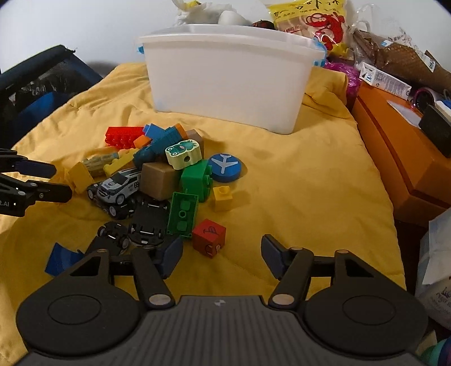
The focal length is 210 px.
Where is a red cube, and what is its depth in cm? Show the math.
Pixel: (209, 237)
Edge pixels: (200, 253), (216, 222)
Size in the image = √((216 - 200)² + (253 - 222)²) = 35 px
True size ≈ 2.8 cm
Depth = focal length × true size / size in the image = 210 × 2.8 / 35 = 16.8 cm
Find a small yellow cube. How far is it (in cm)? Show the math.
Pixel: (222, 197)
Edge pixels: (222, 186), (223, 210)
Size in the image = √((223 - 222)² + (210 - 186)²) = 24 px
True size ≈ 2.3 cm
Depth = focal length × true size / size in the image = 210 × 2.3 / 24 = 20.1 cm
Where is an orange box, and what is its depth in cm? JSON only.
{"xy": [400, 157], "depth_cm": 20.7}
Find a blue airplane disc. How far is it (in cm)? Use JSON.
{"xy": [224, 167], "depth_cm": 22.9}
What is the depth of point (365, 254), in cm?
16.3
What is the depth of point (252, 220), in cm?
18.8
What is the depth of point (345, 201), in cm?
20.4
